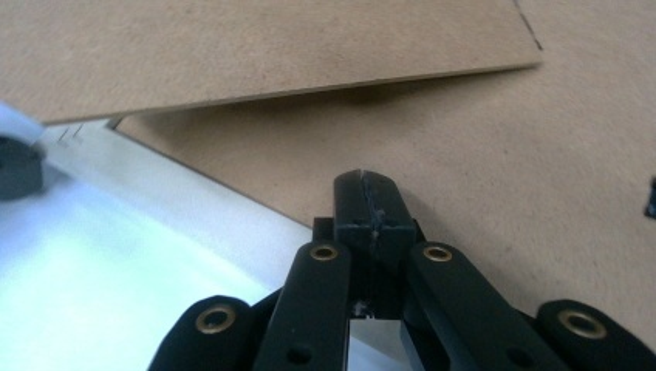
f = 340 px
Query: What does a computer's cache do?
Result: It keeps frequently used data close at hand so it can be accessed faster.
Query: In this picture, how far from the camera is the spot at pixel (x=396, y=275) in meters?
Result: 0.080 m.
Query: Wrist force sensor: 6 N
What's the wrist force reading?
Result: 6 N
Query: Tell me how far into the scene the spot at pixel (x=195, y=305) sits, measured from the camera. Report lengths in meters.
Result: 0.062 m.
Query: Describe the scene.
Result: A black gripper with brass-coloured rings at its joints points towards a plain brown surface. A flat brown sheet lies across the top, casting a shadow beneath its edge. At the lower left is a bright, whitish panel with a pale border.
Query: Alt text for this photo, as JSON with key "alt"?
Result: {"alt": "A closed black gripper above a brown board surface, beside a bright panel with a pale frame"}
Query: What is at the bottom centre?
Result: A black robot gripper
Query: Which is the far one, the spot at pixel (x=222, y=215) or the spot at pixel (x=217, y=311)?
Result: The spot at pixel (x=222, y=215).
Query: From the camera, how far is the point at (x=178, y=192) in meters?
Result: 0.142 m.
